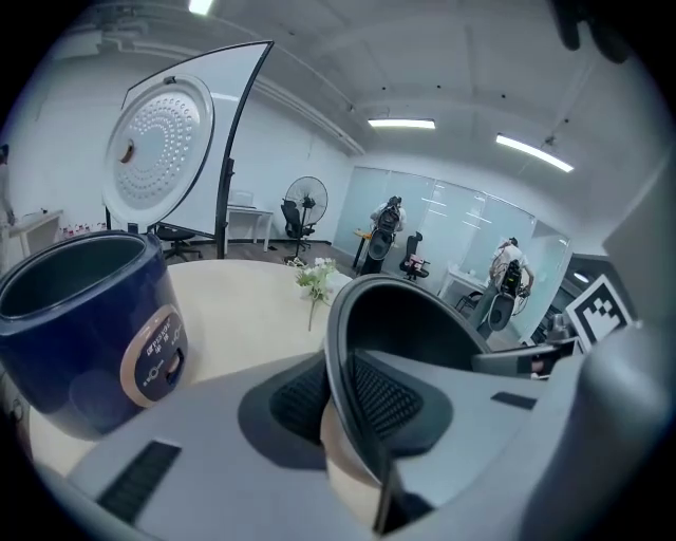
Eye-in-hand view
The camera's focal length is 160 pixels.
**Let me know the depth of point (x=367, y=173).**
Approximately 3.69 metres.

**the depth at point (x=232, y=273)?**
Approximately 0.52 metres.

**Is the separation between point (x=303, y=182) and the camera under 0.94 metres? Reply YES or NO.**
NO.

**Under 7 metres from the camera, point (x=424, y=213)? Reply YES or NO.**
YES.

